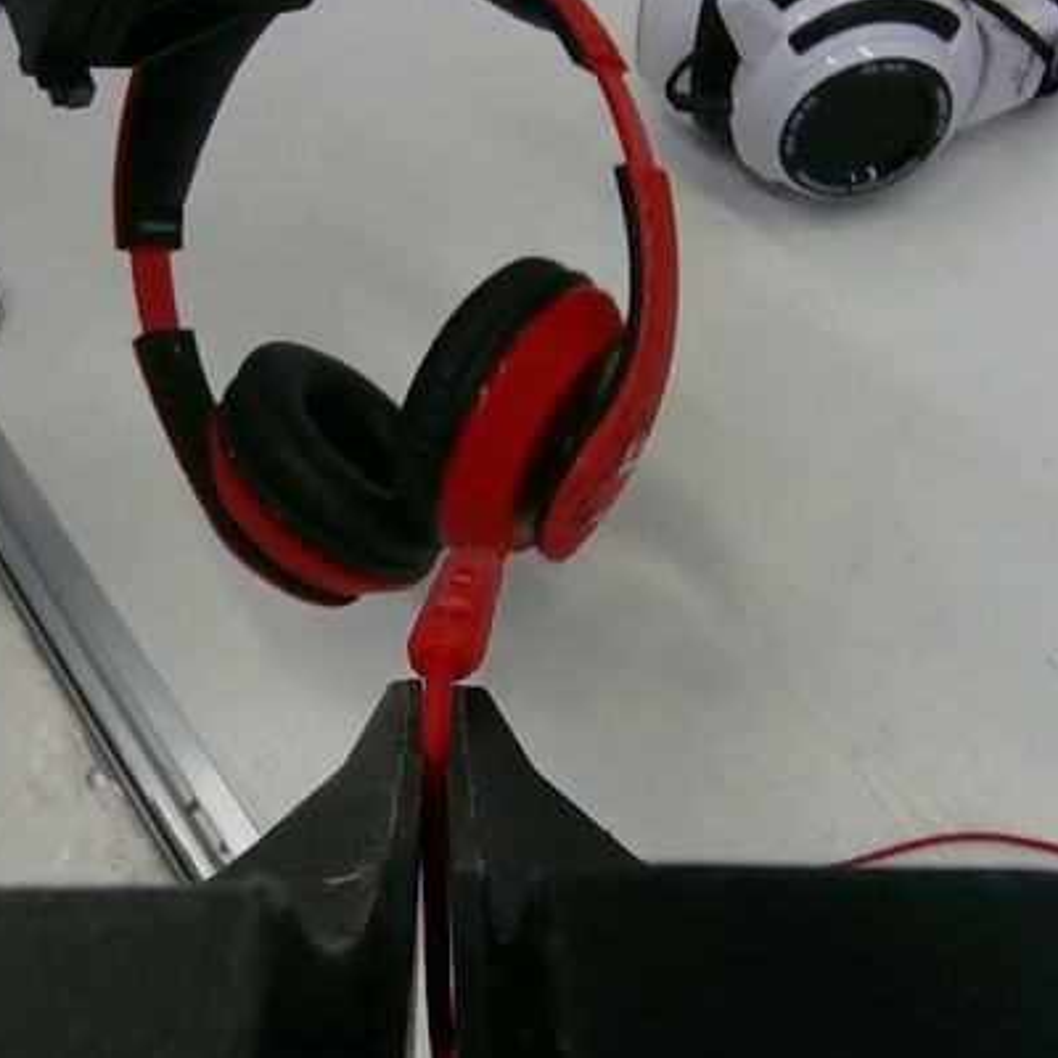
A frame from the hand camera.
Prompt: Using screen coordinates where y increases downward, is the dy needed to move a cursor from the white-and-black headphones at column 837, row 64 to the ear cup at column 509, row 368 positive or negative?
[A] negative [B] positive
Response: B

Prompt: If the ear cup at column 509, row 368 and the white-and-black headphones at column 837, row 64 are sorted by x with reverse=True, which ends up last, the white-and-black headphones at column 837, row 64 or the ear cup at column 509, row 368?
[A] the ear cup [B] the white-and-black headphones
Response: A

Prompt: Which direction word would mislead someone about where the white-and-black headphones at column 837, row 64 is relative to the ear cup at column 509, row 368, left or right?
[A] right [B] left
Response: B

